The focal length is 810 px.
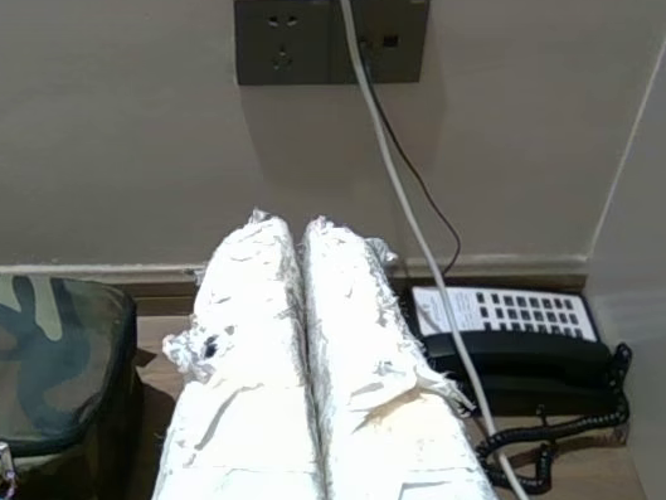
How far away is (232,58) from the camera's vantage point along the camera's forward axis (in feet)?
2.529

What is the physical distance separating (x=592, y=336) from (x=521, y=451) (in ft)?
0.591

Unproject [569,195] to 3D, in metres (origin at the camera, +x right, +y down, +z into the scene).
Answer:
(0.253, -0.057, 0.928)

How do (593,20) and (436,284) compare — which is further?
(436,284)

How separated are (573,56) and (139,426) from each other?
572 mm

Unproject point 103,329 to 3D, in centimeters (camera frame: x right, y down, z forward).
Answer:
(-21.5, 7.4, 73.4)

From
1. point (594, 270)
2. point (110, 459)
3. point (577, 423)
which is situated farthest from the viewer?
point (594, 270)

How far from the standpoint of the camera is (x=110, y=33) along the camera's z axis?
739mm

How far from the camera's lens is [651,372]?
0.831 meters

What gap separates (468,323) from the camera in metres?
0.925

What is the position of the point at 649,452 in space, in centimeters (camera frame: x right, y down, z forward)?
(30.9, 20.2, 83.6)

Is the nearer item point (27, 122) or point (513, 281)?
point (27, 122)

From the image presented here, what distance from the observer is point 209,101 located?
80.0 cm

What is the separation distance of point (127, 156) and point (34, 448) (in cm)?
32.5

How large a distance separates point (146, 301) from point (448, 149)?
15.53 inches

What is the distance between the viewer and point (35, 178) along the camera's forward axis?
84.1cm

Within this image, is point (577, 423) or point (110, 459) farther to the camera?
point (577, 423)

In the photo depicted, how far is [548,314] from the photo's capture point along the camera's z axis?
96.4 centimetres

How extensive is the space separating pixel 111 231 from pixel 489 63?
1.431 feet

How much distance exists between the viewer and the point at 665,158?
31.71 inches

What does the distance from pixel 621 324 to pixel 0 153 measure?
68.0 cm

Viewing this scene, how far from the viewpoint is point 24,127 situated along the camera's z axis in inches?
31.45

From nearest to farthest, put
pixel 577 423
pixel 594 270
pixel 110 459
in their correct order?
pixel 110 459, pixel 577 423, pixel 594 270
